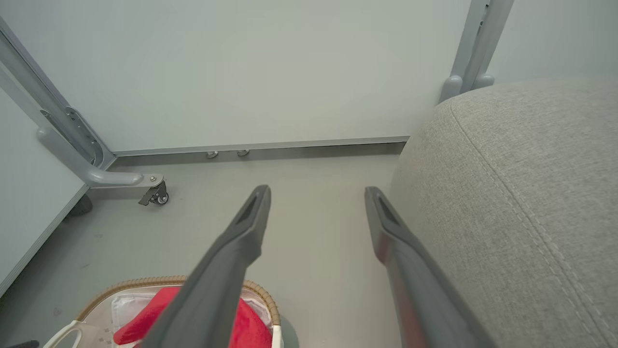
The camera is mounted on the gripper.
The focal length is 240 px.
Compute the depth of the wall panels at (242, 72) in camera coordinates.
A) 81.9 inches B) 20.7 inches C) 41.2 inches
B) 20.7 inches
I'd like to know the distance between point (499, 92) and the wall panels at (242, 72).
A) 18.5 inches B) 12.8 inches
A) 18.5 inches
From this vantage point, how far off is point (499, 92)?
A) 19.6 inches B) 10.1 inches C) 37.8 inches D) 73.1 inches
B) 10.1 inches
Please report the distance between the lens and point (542, 311).
A) 5.3 inches B) 23.2 inches C) 2.5 inches D) 11.1 inches
A) 5.3 inches
Estimate how far from the lens point (414, 149) is.
A) 5.9 inches B) 12.0 inches C) 24.2 inches
B) 12.0 inches
